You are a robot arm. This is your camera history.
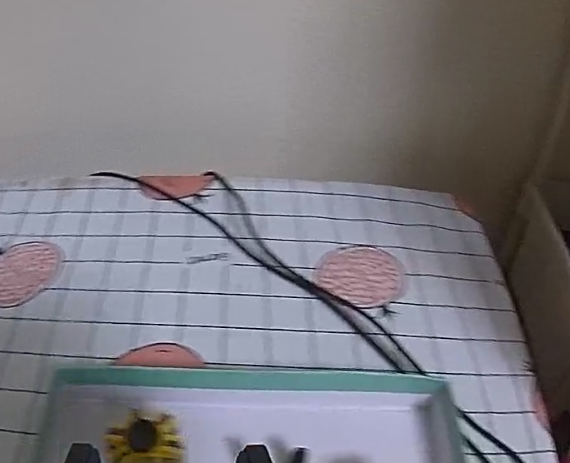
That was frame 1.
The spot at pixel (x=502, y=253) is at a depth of 22.1 inches.
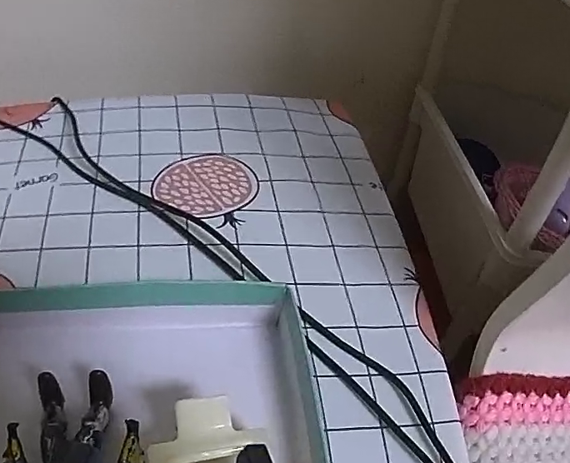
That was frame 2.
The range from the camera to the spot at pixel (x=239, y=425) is 8.8 inches.
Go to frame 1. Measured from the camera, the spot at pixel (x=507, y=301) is 15.1 inches away.
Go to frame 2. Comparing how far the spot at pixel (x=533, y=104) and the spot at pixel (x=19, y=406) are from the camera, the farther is the spot at pixel (x=533, y=104).
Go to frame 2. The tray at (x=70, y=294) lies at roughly 9.1 inches from the camera.
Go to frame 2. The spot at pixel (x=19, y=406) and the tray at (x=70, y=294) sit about 2.4 inches from each other.
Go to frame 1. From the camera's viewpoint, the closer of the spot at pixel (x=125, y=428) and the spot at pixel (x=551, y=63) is the spot at pixel (x=125, y=428).
